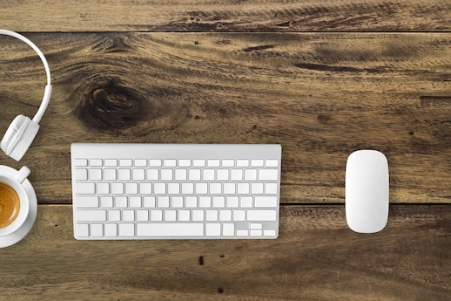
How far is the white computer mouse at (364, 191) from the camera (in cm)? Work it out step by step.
Endpoints: (367, 149), (367, 233)
Actual span ≈ 14.8 cm
Apparent span = 233 - 149 = 84 px
Focal length ≈ 560 px
Depth = focal length · actual span / apparent span = 560 · 14.8 / 84 = 98.7 cm
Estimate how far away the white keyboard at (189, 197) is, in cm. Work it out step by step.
Endpoints: (71, 192), (279, 192)
Actual span ≈ 36.5 cm
Apparent span = 279 - 71 = 208 px
Depth = focal length · actual span / apparent span = 560 · 36.5 / 208 = 98.3 cm
